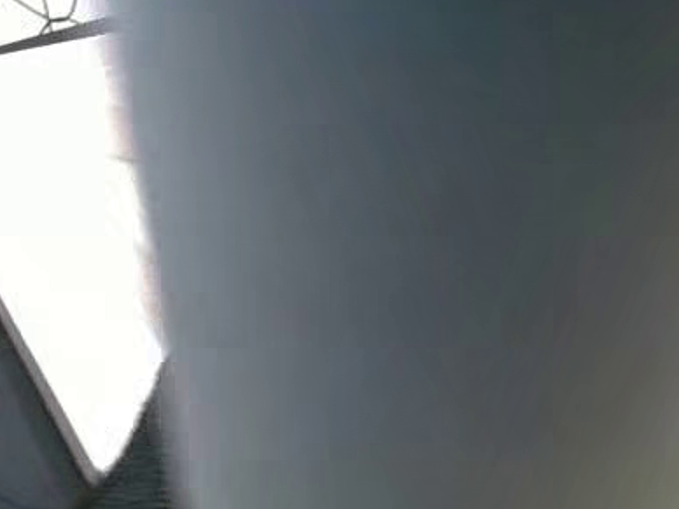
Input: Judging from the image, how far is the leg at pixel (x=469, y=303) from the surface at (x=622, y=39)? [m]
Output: ~0.018 m
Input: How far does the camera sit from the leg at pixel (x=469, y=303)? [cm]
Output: ~4.7 cm
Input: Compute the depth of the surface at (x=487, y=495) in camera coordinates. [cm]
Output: ~5.6 cm
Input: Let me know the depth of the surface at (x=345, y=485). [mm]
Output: ~57 mm
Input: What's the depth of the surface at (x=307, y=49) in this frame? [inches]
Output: ~1.7 in
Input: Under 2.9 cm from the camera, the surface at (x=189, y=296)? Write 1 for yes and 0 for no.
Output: 0
